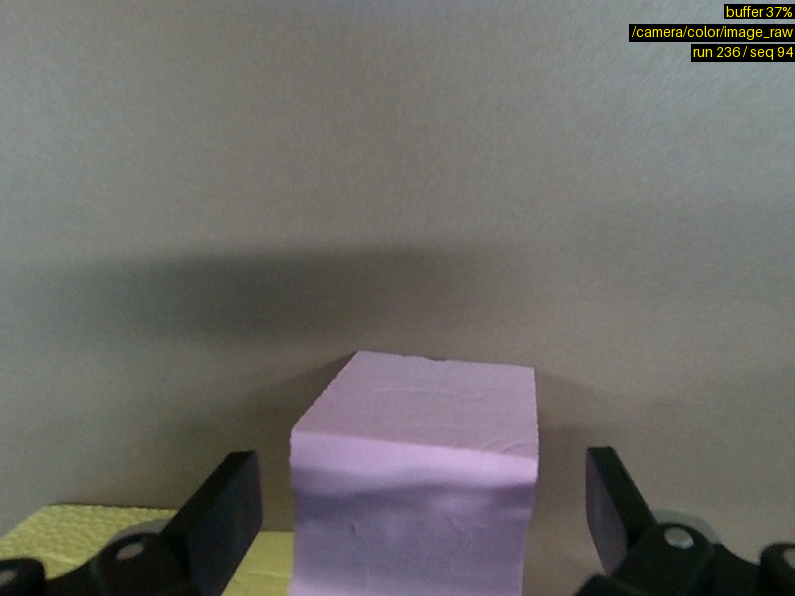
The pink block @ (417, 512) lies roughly 3 cm from the fingertips.
